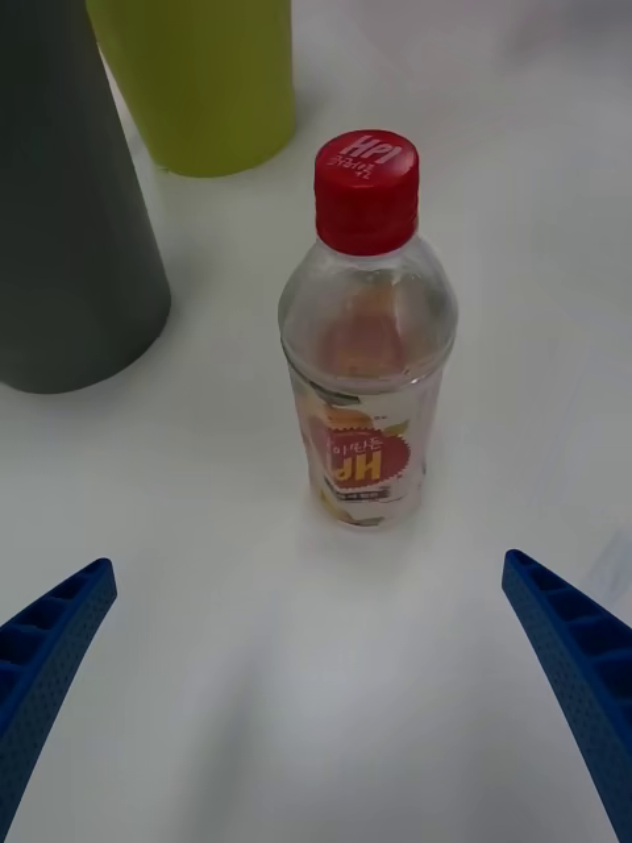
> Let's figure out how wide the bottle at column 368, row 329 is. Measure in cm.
6.6 cm
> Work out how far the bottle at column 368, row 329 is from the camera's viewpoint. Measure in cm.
17.3 cm
